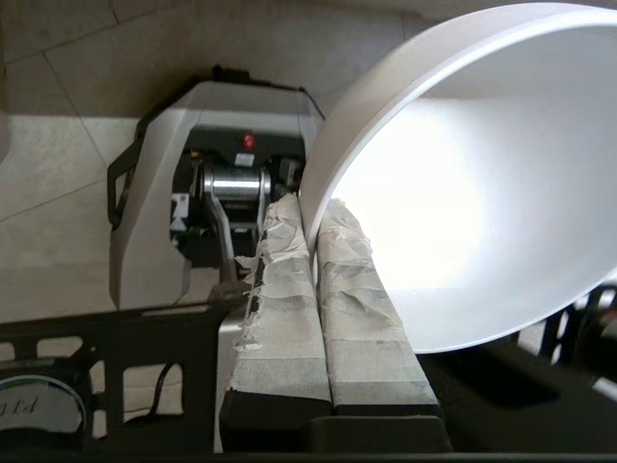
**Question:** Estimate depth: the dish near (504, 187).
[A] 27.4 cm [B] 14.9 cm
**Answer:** [B] 14.9 cm

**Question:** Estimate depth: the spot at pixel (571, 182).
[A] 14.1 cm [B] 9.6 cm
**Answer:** [A] 14.1 cm

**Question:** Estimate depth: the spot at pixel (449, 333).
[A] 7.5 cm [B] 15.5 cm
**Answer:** [B] 15.5 cm

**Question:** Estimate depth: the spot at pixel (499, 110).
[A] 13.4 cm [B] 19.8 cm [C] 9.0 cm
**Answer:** [A] 13.4 cm

